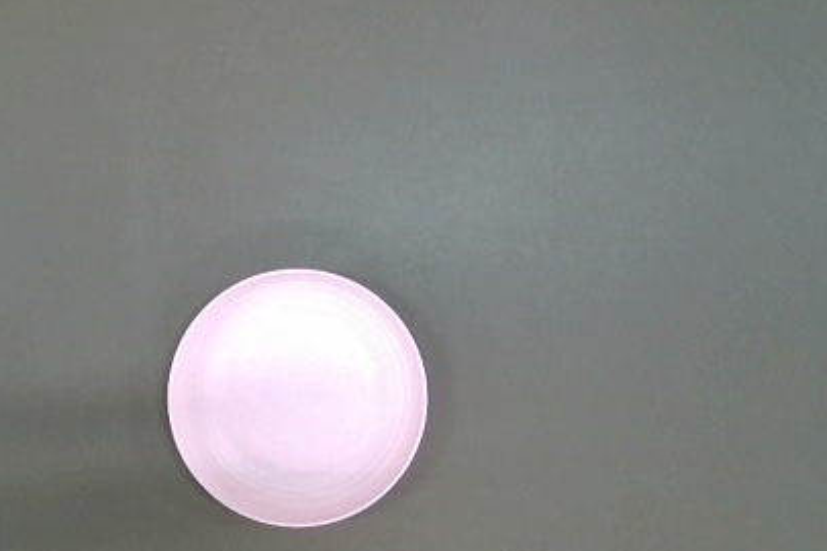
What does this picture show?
A round, pale pink dish sits on a plain grey surface.
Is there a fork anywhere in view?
No, there's no fork.
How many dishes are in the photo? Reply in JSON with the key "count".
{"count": 1}
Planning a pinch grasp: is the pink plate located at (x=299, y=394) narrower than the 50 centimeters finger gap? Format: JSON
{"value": true}
